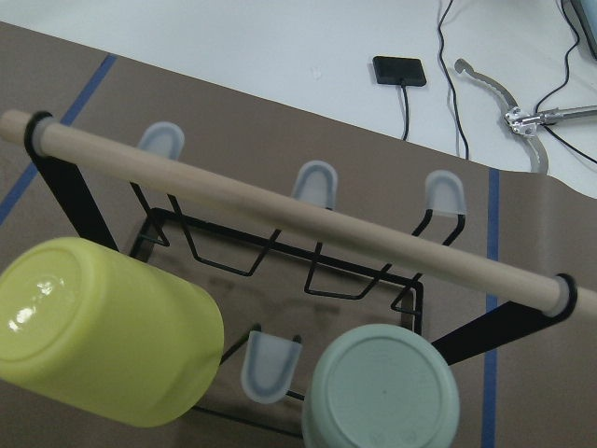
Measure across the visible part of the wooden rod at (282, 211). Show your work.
True size: about 21.9 cm
Opposite edges: (37, 135), (567, 300)
Size in pixels = sqrt((567 - 37)^2 + (300 - 135)^2) = 555 px
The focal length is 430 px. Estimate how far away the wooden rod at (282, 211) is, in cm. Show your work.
Distance = focal length * true size / size in pixels = 430 * 21.9 / 555 = 17.0 cm
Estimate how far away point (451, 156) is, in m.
0.44
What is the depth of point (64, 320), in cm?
15.3
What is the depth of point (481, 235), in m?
0.40
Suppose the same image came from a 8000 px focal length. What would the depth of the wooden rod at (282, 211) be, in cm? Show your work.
Distance = focal length * true size / size in pixels = 8000 * 21.9 / 555 = 315.7 cm
